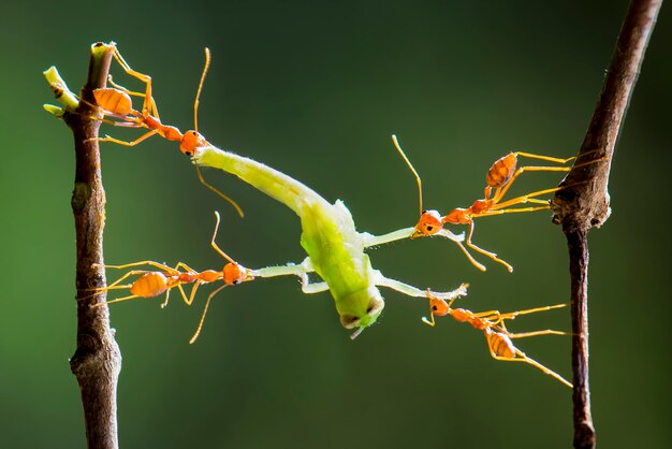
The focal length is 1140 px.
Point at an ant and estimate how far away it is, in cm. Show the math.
Pixel: (488, 202)
Edge pixels: (411, 236), (574, 157)
Apparent span = √((574 - 411)² + (236 - 157)²) = 181 px
Physical span ≈ 1.3 cm
Depth = focal length × physical span / apparent span = 1140 × 1.3 / 181 = 8.2 cm
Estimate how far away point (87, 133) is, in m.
0.072
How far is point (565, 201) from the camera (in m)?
0.066
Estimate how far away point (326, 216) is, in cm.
7.1
